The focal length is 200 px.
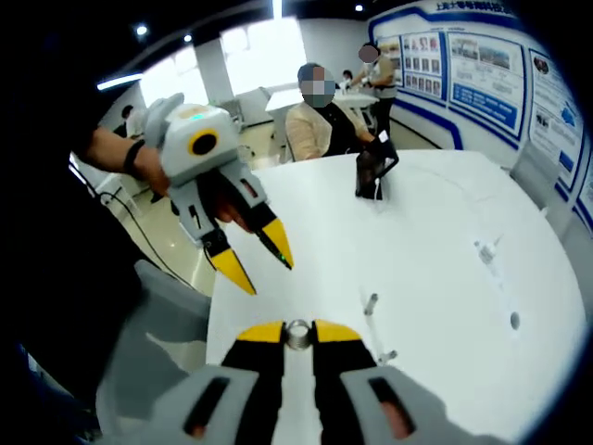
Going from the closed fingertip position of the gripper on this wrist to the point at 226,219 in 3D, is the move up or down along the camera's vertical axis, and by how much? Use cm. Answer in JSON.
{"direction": "up", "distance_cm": 7.3}

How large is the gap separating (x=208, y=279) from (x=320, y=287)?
4.172ft

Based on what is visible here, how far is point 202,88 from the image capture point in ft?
9.864

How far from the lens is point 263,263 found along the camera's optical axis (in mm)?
376

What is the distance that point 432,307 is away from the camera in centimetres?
25.4

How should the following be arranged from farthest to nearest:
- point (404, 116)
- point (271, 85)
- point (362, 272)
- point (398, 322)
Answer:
point (271, 85)
point (404, 116)
point (362, 272)
point (398, 322)

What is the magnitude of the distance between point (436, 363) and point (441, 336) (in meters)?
0.047

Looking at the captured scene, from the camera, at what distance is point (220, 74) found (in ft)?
9.537

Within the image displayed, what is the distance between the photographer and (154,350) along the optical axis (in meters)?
0.204

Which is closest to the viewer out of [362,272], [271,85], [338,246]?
[362,272]

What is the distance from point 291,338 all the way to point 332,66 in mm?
4622

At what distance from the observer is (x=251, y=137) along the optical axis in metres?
3.347

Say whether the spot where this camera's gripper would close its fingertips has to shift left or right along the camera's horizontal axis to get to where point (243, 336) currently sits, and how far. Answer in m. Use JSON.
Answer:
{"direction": "left", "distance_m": 0.030}

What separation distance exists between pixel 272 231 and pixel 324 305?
0.185 metres

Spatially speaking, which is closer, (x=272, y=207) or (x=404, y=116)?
(x=272, y=207)

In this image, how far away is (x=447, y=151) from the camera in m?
0.619

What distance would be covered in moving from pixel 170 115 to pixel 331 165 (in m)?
0.552

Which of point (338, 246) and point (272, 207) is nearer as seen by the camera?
point (338, 246)

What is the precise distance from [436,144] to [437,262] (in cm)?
284.2

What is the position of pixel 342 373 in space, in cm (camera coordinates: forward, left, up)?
(5.4, -1.5, -5.1)

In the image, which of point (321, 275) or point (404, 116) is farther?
point (404, 116)

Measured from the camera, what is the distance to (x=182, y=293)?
29.3cm

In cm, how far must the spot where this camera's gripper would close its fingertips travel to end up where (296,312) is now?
18.7

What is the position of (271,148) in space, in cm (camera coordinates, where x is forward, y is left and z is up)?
(272.8, 43.0, 121.6)

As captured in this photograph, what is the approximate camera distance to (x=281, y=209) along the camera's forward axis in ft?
1.601

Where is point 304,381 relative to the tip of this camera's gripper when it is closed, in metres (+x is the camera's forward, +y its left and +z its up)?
(0.091, -0.003, -0.155)

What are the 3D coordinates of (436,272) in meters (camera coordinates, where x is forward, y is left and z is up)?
(0.296, -0.260, -0.080)
